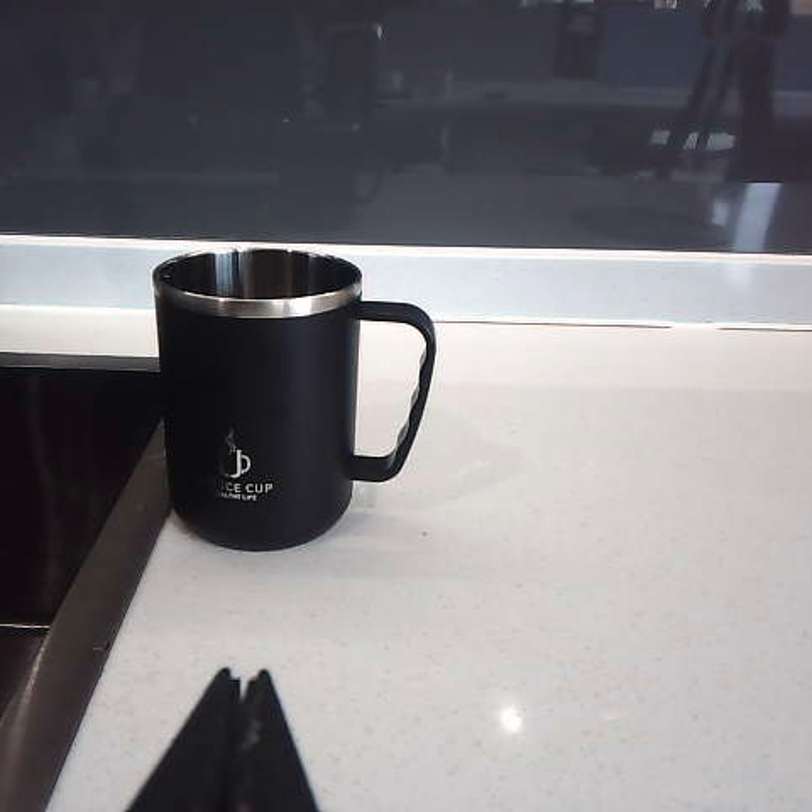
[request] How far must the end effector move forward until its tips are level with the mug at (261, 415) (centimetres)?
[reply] 17.1 cm or so.
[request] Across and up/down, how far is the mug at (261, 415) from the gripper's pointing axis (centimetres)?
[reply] Move the gripper 1.6 cm left and 6.6 cm down.
